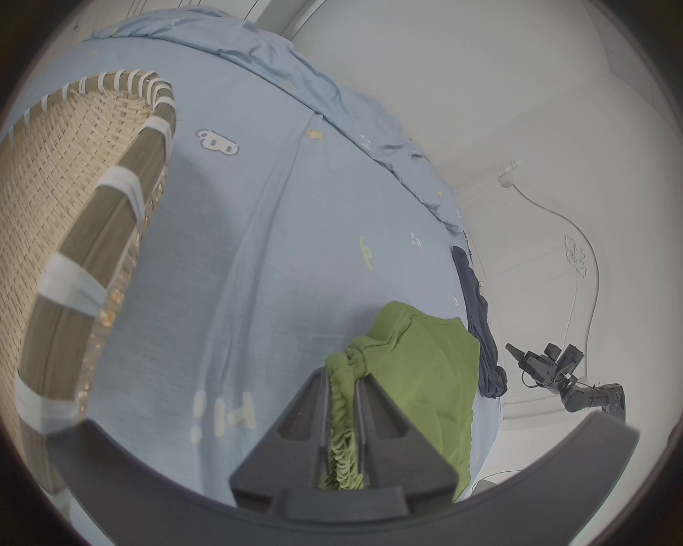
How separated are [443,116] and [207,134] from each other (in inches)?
65.35

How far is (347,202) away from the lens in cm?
26.6

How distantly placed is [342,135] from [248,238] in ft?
1.226

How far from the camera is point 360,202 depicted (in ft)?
0.953

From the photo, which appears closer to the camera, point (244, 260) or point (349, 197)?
point (244, 260)

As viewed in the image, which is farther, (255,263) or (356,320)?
(356,320)

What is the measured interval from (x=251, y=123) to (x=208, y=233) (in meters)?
0.187

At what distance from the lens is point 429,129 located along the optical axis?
1.150 metres

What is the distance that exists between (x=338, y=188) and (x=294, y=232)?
0.128m

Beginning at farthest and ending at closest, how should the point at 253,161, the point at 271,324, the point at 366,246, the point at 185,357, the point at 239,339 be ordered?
the point at 366,246, the point at 253,161, the point at 271,324, the point at 239,339, the point at 185,357

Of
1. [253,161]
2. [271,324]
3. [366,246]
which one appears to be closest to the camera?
[271,324]

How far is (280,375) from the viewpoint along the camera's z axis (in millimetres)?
123

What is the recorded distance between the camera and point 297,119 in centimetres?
26.8

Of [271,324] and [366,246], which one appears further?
[366,246]

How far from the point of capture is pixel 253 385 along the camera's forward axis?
10.7cm

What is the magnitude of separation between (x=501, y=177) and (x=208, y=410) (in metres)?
1.559

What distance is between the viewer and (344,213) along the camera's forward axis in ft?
0.819

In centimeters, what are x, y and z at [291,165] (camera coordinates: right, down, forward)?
(-6.4, -13.8, 21.2)

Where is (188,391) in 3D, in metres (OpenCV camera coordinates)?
(-0.092, 0.071, 0.078)

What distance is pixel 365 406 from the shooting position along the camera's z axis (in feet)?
0.209

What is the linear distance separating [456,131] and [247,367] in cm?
188.0

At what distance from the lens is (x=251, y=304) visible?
0.128 m

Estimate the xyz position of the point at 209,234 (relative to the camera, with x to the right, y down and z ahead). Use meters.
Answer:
(-0.102, -0.030, 0.123)
